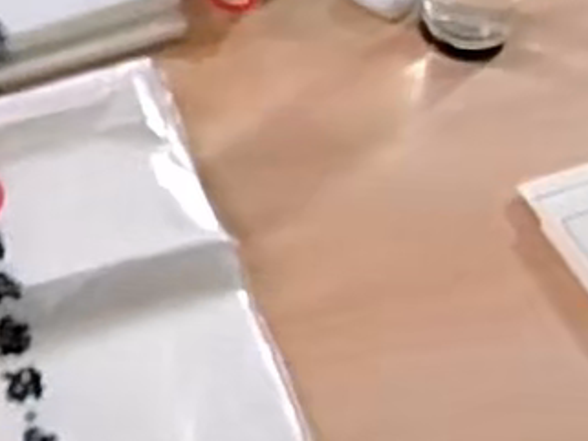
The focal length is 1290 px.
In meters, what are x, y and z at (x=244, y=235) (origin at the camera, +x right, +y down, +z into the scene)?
(-0.031, 0.009, 0.795)

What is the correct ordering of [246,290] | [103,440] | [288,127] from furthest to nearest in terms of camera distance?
[288,127], [246,290], [103,440]

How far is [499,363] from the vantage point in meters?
0.760

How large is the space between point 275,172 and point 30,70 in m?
0.175

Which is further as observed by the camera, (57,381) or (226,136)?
(226,136)

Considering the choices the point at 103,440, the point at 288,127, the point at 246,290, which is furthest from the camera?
the point at 288,127

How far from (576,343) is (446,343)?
0.246 ft

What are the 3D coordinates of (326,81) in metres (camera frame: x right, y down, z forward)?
(0.023, -0.096, 0.886)

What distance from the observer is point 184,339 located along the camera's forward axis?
74.0 centimetres

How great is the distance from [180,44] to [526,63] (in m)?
0.248

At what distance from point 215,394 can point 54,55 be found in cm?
26.5

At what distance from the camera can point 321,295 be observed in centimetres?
77.9

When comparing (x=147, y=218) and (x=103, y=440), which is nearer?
(x=103, y=440)

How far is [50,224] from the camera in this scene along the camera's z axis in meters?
0.797

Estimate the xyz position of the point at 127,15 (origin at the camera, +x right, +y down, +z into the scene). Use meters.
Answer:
(-0.115, -0.142, 0.880)

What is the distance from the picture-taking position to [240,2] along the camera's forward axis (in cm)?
91.1

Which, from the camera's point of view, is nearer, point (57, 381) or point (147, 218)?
point (57, 381)

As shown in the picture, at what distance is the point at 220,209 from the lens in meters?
0.805

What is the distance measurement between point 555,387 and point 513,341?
0.036 meters

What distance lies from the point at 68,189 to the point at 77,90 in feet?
0.228

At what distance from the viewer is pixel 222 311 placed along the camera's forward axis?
756 millimetres

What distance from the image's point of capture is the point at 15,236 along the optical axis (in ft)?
2.588

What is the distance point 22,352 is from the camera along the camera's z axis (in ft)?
2.374
